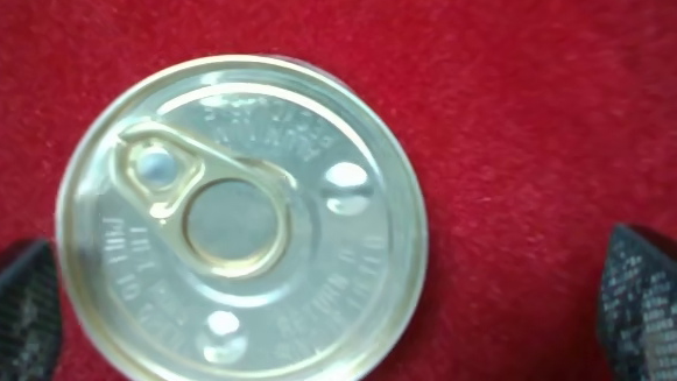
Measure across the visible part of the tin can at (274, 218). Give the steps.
Actual size: about 7.2 cm
Opposite edges: (56, 218), (425, 218)
Size in the image = 425 - 56 = 369 px
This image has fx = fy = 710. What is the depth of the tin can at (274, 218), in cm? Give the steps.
Distance = focal length * actual size / size in the image = 710 * 7.2 / 369 = 13.9 cm
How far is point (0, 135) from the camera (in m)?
0.165
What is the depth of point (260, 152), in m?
0.133
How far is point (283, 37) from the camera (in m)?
0.160
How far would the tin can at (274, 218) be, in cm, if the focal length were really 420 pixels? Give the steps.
Distance = focal length * actual size / size in the image = 420 * 7.2 / 369 = 8.2 cm
